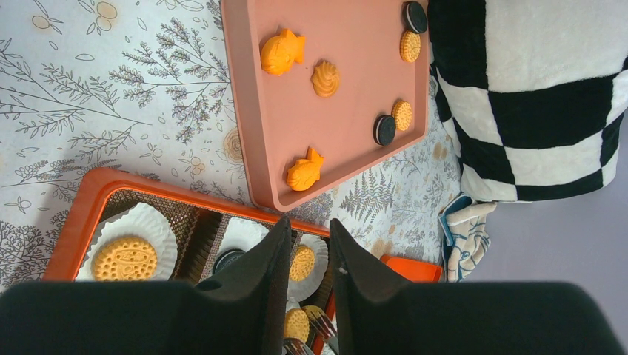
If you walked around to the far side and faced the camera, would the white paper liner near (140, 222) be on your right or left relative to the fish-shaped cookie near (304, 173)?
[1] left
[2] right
[2]
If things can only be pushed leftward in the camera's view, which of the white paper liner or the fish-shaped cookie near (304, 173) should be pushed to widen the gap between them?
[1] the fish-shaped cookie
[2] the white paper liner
[2]
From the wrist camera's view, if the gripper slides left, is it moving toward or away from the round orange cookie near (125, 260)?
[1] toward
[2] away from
[1]
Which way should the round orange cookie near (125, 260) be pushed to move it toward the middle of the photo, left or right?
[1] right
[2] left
[1]
